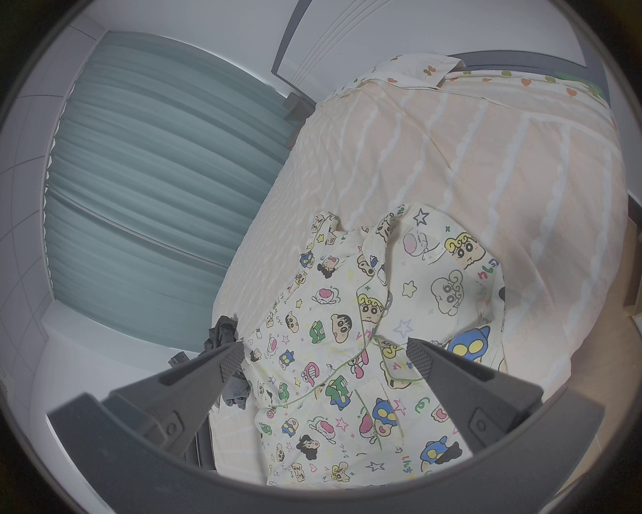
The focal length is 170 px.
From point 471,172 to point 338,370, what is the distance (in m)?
0.356

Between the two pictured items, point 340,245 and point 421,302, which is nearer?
point 421,302

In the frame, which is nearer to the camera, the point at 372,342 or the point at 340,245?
the point at 372,342

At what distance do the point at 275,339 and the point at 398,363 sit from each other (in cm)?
33.8

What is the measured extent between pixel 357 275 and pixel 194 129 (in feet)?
5.560

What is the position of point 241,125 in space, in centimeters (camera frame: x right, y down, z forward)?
(-66.8, -110.3, 116.9)

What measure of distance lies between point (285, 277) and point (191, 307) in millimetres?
1888

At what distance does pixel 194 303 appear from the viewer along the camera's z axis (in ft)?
5.513

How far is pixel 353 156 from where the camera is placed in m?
0.376

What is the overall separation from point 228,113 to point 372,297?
1.713m

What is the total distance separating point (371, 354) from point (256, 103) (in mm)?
1810

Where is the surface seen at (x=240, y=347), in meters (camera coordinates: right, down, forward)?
(-0.045, 0.051, 0.085)

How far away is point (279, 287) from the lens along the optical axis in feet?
1.709

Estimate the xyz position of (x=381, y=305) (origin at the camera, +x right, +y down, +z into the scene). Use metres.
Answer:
(0.088, 0.071, 0.240)

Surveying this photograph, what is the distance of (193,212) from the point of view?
1.325m

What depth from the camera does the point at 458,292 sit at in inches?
6.14

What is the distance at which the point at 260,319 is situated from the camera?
55.8 centimetres

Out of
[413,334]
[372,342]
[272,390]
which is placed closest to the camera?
[413,334]

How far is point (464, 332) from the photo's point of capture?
0.122 meters

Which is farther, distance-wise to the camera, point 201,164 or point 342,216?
point 201,164

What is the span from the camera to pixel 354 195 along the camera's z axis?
371mm

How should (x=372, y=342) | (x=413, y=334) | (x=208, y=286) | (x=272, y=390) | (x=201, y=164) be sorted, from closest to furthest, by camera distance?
(x=413, y=334) < (x=372, y=342) < (x=272, y=390) < (x=201, y=164) < (x=208, y=286)

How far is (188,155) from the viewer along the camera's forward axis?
1.089 m
